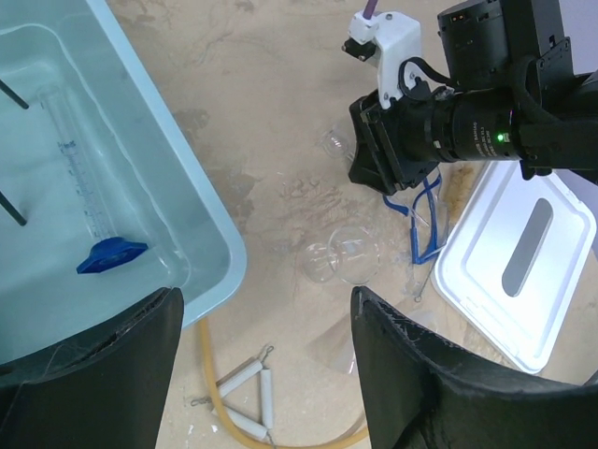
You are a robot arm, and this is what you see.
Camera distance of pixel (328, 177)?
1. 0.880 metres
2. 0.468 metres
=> 2
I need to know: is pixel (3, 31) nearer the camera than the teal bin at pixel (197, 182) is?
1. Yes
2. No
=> 2
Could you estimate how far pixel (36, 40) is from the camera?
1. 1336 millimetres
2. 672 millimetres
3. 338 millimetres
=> 3
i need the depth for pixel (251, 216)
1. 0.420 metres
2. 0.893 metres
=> 1
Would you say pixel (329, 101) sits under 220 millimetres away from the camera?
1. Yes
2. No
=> 2
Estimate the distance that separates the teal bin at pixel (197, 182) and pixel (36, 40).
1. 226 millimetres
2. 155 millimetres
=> 1
